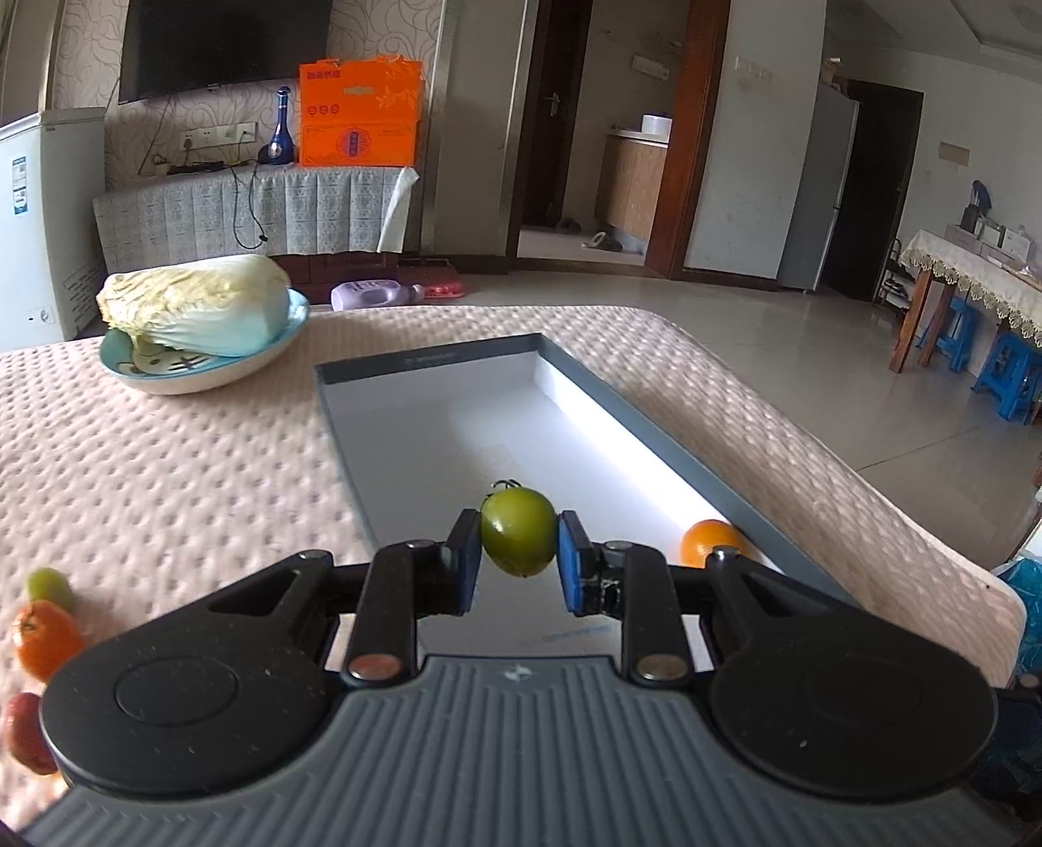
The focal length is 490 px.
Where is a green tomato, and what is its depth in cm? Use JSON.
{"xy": [519, 518], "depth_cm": 13.6}
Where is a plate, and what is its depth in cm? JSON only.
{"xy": [171, 374], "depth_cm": 29.0}
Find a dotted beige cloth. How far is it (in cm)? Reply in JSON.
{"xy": [157, 501], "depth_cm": 22.4}
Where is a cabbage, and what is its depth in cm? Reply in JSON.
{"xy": [229, 304], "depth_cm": 32.1}
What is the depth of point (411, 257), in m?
1.974
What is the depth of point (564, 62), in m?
2.751
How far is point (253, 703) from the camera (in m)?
0.048
